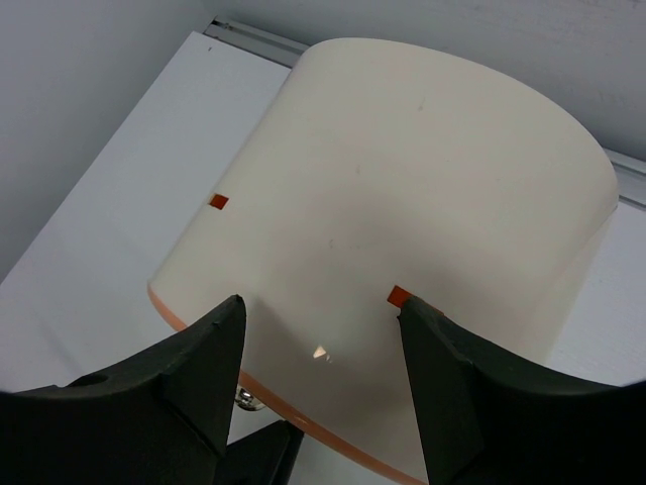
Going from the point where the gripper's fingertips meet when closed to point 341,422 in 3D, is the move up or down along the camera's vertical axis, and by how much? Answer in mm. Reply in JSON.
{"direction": "down", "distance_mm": 42}

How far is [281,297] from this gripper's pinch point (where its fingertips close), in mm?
18

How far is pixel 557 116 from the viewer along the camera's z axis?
16.0 cm

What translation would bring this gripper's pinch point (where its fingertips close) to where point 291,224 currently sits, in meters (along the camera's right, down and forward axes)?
(-0.013, -0.031, 0.016)

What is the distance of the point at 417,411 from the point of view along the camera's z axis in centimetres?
12.5

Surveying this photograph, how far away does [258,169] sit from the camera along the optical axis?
18.9 centimetres

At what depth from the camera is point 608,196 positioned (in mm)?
167

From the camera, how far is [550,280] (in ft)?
0.513

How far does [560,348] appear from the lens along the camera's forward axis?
0.337 metres

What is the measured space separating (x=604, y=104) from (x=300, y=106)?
329mm

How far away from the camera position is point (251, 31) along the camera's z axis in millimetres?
627

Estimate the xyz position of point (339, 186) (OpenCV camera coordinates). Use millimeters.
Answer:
(4, -25, 164)

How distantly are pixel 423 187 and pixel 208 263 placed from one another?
99mm

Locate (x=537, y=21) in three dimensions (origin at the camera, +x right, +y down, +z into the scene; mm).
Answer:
(179, -195, 339)

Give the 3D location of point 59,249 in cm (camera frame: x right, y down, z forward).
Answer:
(-41.8, 0.3, 60.5)

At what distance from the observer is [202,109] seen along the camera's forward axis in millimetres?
592

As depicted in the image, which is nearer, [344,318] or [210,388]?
[210,388]

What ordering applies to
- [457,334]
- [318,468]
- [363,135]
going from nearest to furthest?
[457,334] < [363,135] < [318,468]

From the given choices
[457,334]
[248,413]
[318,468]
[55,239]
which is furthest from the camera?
[55,239]

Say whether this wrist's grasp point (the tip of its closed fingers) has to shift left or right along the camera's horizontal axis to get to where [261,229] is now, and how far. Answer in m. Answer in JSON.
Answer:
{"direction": "left", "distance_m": 0.026}

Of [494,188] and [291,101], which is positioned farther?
[291,101]

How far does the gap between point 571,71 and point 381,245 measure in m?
0.332

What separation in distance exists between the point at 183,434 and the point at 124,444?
0.085 feet

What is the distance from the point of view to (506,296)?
14.9 centimetres

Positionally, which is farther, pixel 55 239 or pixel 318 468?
pixel 55 239

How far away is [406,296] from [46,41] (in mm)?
725

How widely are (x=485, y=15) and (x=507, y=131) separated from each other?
0.908ft
